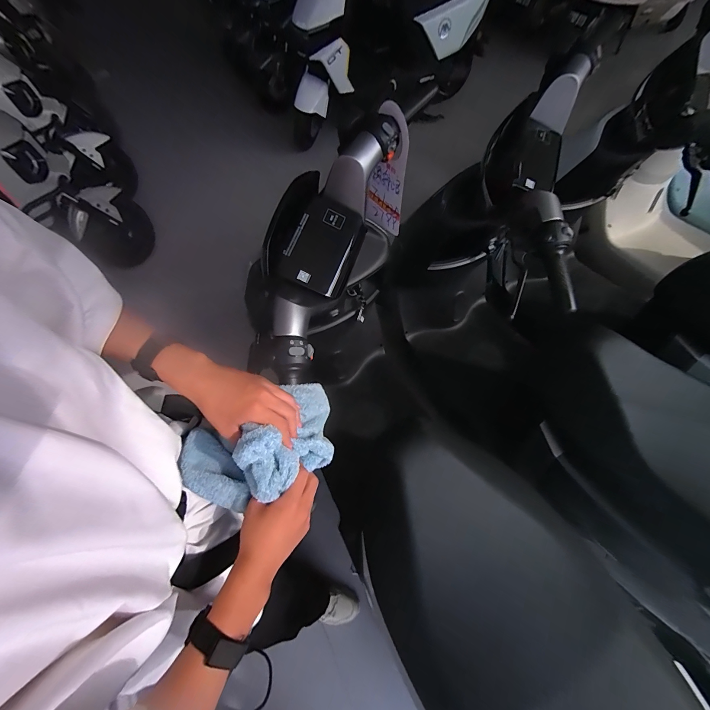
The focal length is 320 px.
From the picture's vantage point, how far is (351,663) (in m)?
1.016

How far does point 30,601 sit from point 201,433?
11.33 inches

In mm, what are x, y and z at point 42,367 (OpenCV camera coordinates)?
(-246, 10, 253)

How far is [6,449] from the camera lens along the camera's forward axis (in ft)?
0.613

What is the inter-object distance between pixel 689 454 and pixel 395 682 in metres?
1.020

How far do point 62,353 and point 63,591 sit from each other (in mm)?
179

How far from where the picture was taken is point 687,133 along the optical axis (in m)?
0.738

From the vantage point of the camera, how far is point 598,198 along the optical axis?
103.4cm

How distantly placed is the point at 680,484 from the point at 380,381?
769 millimetres

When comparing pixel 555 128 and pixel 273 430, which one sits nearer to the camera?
pixel 273 430

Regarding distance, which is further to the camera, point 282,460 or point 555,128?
point 555,128

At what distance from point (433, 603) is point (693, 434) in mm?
575

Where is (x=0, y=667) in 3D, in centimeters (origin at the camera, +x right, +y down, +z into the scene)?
(-19.3, 17.0, 17.4)

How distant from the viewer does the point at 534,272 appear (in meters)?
1.261

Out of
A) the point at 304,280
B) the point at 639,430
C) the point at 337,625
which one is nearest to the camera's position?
the point at 304,280

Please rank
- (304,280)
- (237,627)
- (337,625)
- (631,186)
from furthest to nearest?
(631,186)
(337,625)
(304,280)
(237,627)

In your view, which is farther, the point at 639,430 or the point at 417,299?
the point at 417,299

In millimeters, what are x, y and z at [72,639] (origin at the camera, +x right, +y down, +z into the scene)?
(-190, 192, 216)

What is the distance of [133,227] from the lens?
1928 millimetres

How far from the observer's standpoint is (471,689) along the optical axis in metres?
0.478

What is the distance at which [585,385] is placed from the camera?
96.9 centimetres

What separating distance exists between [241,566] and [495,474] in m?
0.502

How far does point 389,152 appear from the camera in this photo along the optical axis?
538 millimetres
